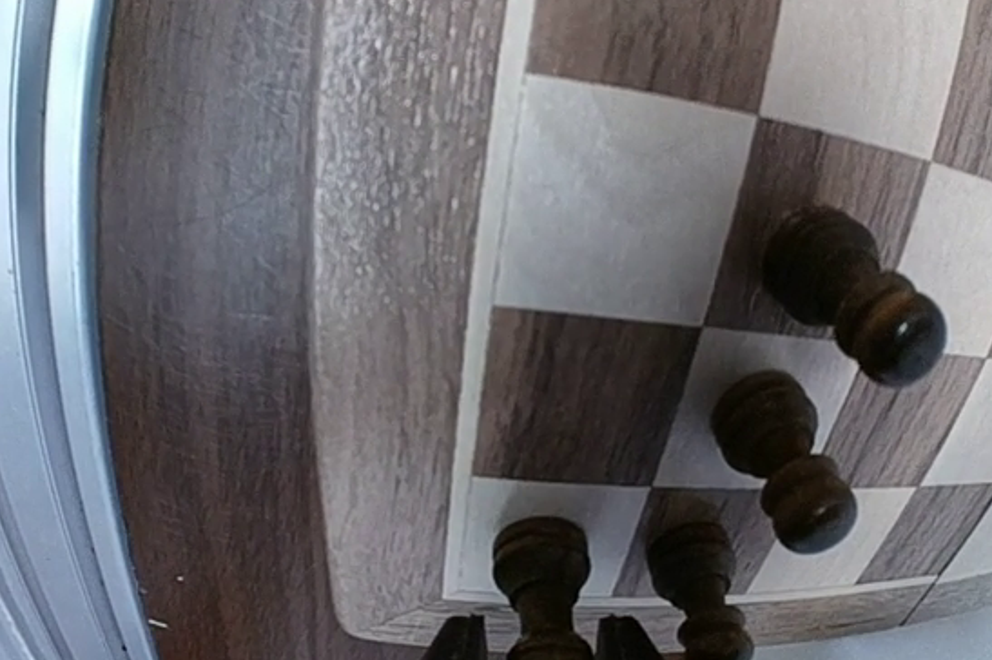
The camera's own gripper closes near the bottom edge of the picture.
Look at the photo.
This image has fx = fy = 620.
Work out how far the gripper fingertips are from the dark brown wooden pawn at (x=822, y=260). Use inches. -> 2.9
